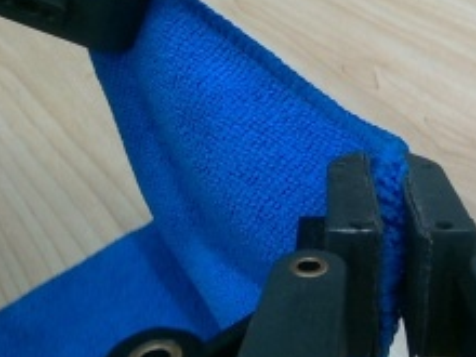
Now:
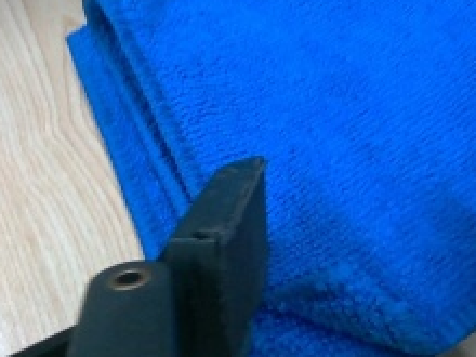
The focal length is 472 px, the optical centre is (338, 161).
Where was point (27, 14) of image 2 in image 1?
out of view
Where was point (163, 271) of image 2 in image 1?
on the gripper
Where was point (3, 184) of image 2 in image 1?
out of view
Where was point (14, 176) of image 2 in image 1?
out of view
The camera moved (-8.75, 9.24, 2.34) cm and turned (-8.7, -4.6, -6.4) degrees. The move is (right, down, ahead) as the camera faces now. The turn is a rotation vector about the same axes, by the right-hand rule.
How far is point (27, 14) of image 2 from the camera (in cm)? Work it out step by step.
In image 1: out of view, so can't triangulate
Depth ≈ 19.1 cm
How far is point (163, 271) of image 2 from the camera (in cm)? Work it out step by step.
In image 1: it moves with the camera, so can't triangulate
Depth ≈ 6.6 cm
